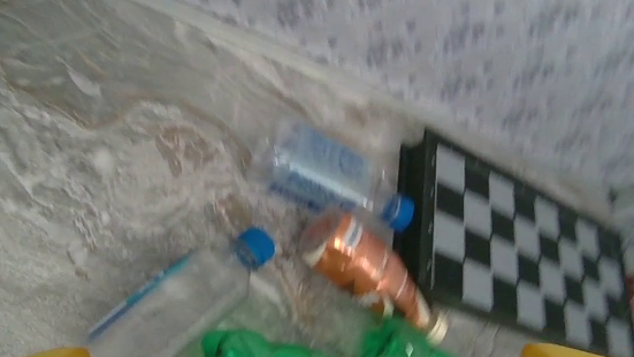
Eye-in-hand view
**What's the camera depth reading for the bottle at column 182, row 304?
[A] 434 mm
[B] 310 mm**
B

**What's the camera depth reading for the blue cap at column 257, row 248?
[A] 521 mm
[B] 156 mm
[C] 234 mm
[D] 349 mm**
D

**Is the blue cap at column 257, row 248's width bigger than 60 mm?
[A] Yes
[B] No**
B

